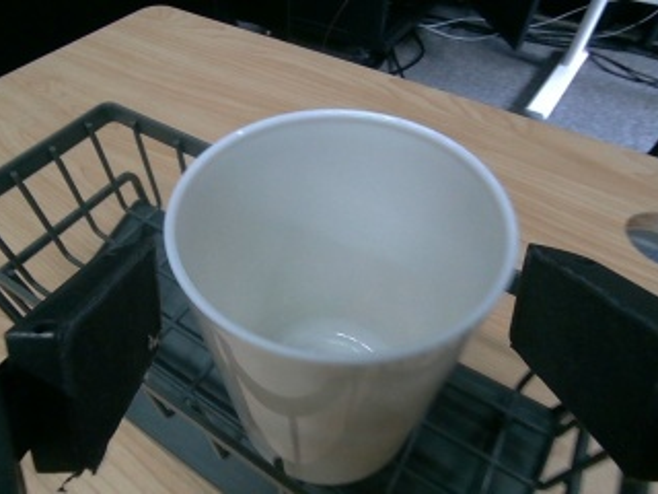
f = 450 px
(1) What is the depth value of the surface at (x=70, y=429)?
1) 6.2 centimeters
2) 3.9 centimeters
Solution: 1)
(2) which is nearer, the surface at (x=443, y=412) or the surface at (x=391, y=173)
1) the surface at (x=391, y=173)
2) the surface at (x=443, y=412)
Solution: 1)
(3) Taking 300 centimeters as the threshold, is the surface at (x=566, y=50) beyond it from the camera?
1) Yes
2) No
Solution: 2)
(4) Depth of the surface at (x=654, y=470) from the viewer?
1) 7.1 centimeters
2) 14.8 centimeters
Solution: 1)
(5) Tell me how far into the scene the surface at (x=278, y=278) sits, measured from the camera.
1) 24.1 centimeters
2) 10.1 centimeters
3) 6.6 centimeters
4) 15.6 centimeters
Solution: 4)
